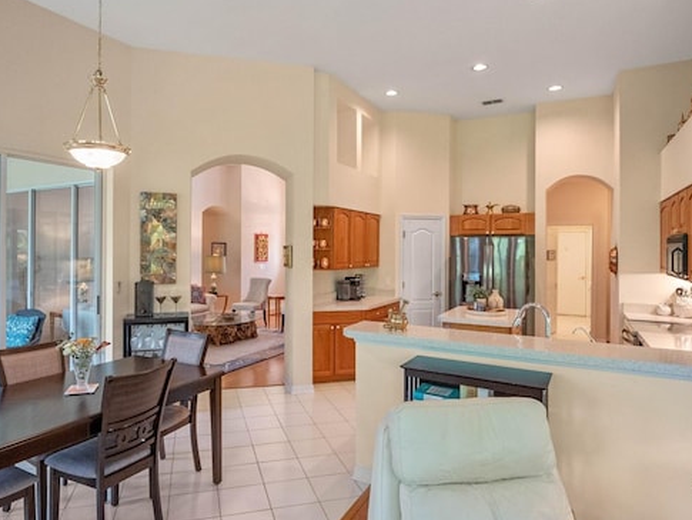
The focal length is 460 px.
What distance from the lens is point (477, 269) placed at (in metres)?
7.04

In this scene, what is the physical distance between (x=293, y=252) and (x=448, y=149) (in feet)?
11.1

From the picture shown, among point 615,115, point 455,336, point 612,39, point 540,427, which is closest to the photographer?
point 540,427

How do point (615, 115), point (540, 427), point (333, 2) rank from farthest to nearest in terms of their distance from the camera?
point (615, 115) > point (333, 2) > point (540, 427)

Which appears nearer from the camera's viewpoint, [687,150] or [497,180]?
[687,150]

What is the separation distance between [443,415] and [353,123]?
5.22m

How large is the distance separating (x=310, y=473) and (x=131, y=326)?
2.32 m

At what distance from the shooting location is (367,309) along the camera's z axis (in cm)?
575

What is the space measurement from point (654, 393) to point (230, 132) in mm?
4371

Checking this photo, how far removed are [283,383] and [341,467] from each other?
89.9 inches

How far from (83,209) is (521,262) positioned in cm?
571

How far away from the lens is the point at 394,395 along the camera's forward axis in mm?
3132

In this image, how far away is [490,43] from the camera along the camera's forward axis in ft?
15.8

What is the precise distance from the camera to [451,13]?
4161 mm

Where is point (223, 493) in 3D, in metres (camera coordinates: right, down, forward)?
(-0.82, 1.55, 3.02)

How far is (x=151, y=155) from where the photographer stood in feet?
15.3

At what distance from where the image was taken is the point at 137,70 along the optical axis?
4.62 metres

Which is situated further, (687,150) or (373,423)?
(687,150)

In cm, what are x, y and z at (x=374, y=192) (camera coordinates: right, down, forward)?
(41, -101, 690)

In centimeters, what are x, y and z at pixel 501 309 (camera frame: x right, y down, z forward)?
(175, 56, 537)

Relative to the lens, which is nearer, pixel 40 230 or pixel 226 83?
pixel 40 230

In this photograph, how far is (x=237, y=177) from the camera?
36.7 ft

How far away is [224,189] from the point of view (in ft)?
37.3
